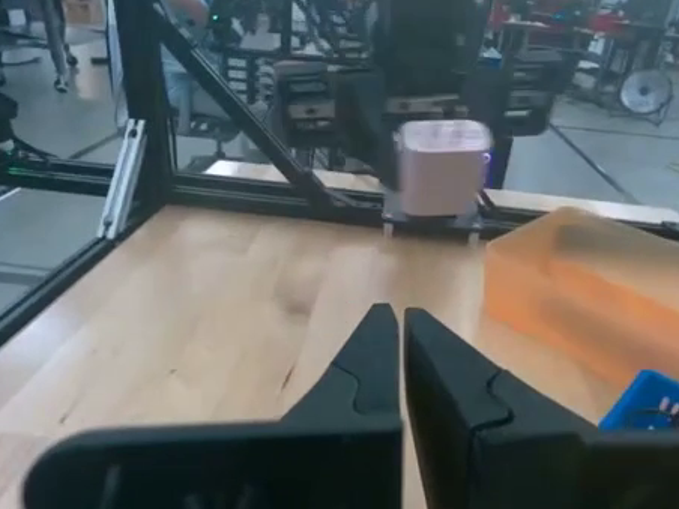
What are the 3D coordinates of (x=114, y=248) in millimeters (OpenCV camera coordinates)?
(-246, -7, 553)

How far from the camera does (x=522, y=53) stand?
0.982 feet

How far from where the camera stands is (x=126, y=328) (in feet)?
1.403

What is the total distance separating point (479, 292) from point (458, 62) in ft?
0.872

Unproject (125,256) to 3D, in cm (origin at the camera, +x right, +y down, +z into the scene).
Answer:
(-22.8, 0.2, 53.6)

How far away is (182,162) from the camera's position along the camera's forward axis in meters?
0.673

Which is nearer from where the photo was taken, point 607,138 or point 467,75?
point 467,75

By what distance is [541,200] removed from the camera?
73.3 centimetres

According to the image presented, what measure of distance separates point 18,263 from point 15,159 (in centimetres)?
160.7

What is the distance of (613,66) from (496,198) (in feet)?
15.614

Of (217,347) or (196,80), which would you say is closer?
(217,347)

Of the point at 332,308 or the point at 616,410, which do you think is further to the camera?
the point at 332,308

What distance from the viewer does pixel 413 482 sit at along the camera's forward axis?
1.004ft

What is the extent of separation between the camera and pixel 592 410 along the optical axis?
367 millimetres

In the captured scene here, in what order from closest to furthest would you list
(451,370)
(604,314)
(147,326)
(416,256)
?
(451,370), (604,314), (147,326), (416,256)

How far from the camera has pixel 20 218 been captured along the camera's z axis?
7.839ft

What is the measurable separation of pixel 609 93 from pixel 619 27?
587 mm

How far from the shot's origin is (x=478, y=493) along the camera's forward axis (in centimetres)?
6.0

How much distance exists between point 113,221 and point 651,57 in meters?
5.172

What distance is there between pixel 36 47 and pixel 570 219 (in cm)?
464.6

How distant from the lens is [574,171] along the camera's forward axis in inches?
133.14

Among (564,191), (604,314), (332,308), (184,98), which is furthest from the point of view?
(564,191)

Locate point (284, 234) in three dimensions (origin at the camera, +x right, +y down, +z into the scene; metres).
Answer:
(-0.066, -0.024, 0.601)
